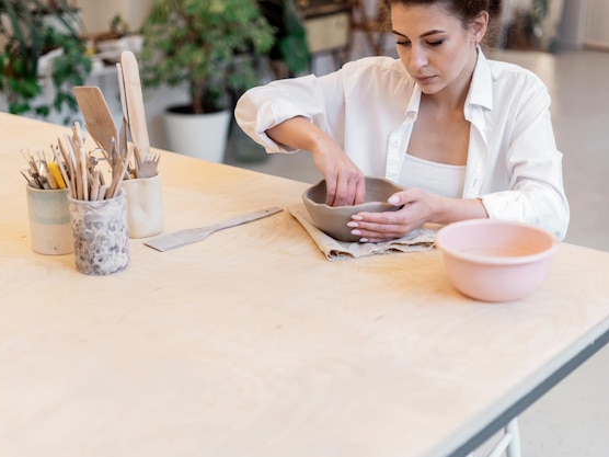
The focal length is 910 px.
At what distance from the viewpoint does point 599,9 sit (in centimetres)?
800

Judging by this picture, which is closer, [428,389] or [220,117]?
[428,389]

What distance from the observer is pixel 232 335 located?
1.27m

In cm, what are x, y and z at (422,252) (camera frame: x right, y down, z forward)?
(20, 4, 155)

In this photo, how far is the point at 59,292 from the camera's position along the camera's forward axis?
143 centimetres

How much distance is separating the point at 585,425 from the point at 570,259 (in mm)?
1159

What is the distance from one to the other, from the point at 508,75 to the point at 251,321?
871 millimetres

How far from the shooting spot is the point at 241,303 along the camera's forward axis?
4.52 feet

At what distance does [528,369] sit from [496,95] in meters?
0.83

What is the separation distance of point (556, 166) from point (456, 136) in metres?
0.27

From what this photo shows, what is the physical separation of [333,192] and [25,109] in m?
2.80

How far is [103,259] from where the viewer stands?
148 centimetres

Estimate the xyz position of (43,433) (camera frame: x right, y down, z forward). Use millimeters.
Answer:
(-301, 236, 1046)

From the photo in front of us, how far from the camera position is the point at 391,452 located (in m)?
1.00

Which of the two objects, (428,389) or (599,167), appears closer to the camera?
(428,389)

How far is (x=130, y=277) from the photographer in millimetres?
1479

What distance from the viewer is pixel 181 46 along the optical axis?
464cm

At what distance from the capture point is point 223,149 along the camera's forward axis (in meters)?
5.04

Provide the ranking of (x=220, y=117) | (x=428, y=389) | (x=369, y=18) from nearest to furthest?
1. (x=428, y=389)
2. (x=220, y=117)
3. (x=369, y=18)

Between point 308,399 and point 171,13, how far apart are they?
150 inches

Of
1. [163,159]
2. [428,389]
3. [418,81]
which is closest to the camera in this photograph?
[428,389]

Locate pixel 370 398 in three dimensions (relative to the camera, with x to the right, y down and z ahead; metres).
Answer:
(0.08, 0.21, 1.10)

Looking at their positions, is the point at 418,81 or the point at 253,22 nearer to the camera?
the point at 418,81
